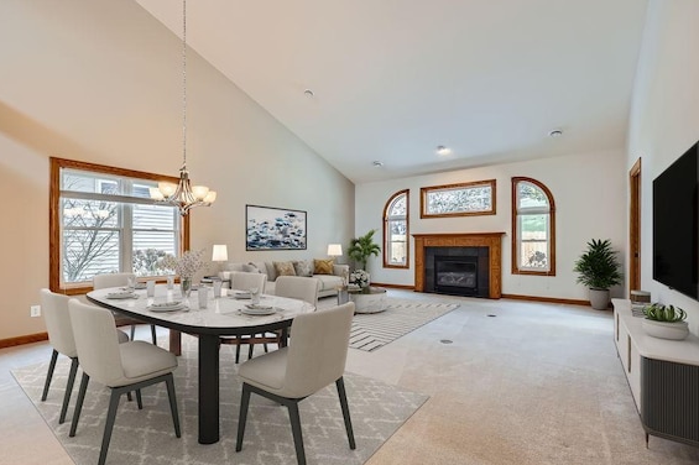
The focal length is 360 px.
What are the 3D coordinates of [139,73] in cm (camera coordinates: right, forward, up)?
(-294, 500, 221)

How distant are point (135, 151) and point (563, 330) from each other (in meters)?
6.27

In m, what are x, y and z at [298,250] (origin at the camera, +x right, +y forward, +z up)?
(-1.10, 7.63, -0.40)

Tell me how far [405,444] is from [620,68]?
521cm

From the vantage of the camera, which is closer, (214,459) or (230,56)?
(214,459)

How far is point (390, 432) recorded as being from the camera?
2.14m

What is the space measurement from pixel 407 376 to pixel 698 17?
10.5ft

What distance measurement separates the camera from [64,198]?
14.6 ft

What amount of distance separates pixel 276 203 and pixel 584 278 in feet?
19.1

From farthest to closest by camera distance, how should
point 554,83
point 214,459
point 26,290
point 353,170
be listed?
1. point 353,170
2. point 554,83
3. point 26,290
4. point 214,459

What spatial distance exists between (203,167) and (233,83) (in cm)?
166

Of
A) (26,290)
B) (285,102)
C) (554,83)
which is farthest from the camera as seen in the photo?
(285,102)

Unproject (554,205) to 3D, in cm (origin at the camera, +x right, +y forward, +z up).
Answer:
(389, 683, 49)

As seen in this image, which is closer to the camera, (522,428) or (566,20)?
(522,428)

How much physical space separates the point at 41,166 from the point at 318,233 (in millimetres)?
5049

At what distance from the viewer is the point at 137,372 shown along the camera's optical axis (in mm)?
1899

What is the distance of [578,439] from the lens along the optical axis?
2.10 meters

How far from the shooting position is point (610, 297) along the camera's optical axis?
615 centimetres

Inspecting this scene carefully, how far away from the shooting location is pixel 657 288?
3.49 metres

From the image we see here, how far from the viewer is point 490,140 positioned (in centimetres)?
657

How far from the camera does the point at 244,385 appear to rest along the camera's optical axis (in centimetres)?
192

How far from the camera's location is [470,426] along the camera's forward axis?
2.23 meters
